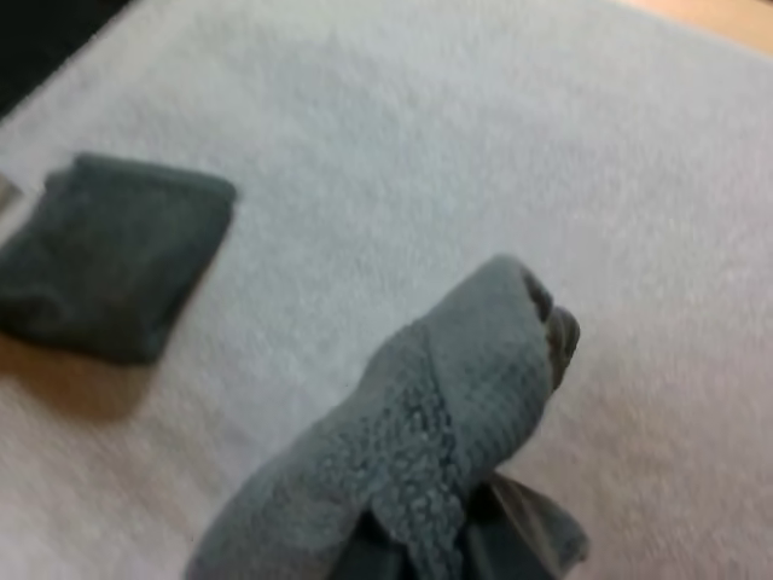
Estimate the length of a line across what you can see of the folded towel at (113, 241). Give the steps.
True size: about 13.8 cm
Opposite edges: (85, 351), (135, 161)
Apparent size = sqrt((135 - 85)^2 + (351 - 161)^2) = 196 px
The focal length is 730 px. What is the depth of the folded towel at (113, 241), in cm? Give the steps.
Distance = focal length * true size / apparent size = 730 * 13.8 / 196 = 51.4 cm
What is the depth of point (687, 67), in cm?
51.5
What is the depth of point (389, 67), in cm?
54.6
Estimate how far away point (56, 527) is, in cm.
44.8
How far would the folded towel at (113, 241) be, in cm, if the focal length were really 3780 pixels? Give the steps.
Distance = focal length * true size / apparent size = 3780 * 13.8 / 196 = 266.1 cm
